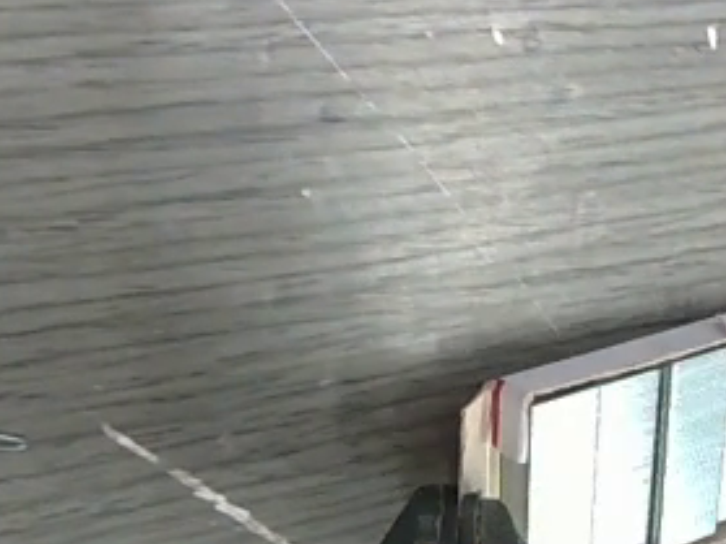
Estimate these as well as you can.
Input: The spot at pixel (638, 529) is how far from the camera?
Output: Roughly 15.8cm from the viewpoint.
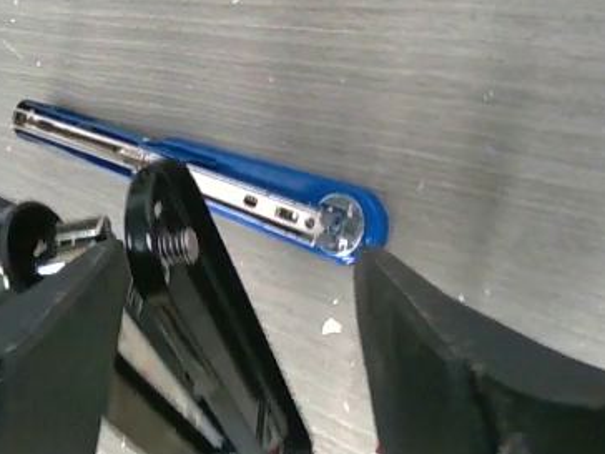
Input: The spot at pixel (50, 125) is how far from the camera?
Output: Roughly 41.3cm from the viewpoint.
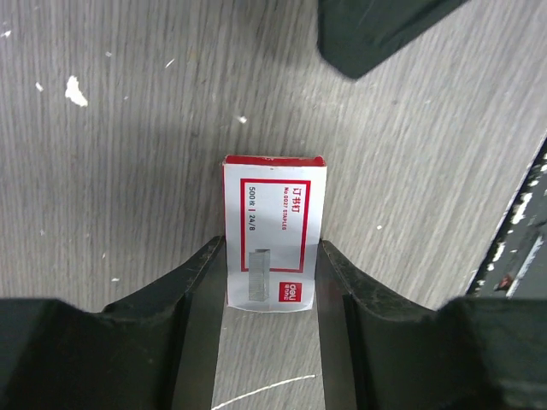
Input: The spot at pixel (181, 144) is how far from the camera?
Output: Roughly 13.4cm from the viewpoint.
